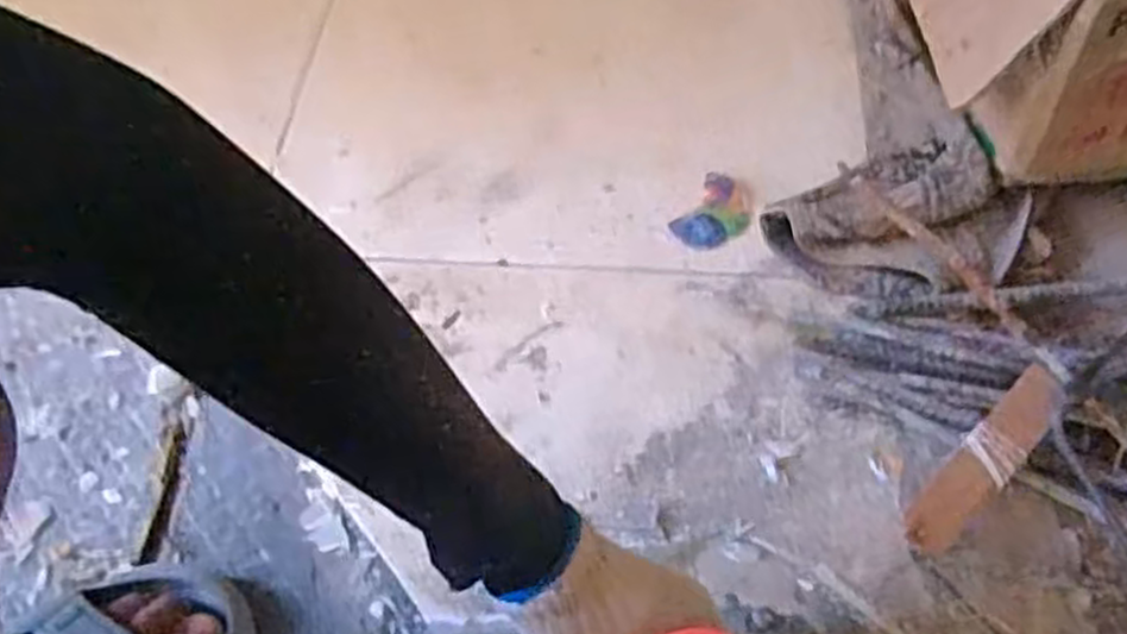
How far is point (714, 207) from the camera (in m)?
0.761
